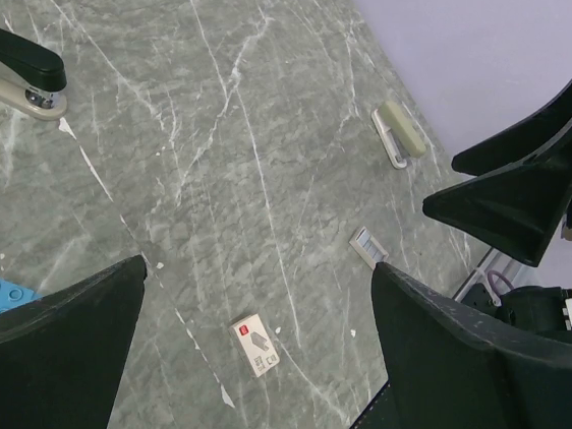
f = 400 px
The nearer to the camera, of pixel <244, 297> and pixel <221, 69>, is pixel <244, 297>.
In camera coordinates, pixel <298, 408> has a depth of 0.41 metres.
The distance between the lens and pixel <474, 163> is 0.34 metres.
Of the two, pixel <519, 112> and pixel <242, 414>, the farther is pixel <519, 112>.
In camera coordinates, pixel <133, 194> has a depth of 0.39 metres.
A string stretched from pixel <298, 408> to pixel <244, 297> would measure 0.13 metres.
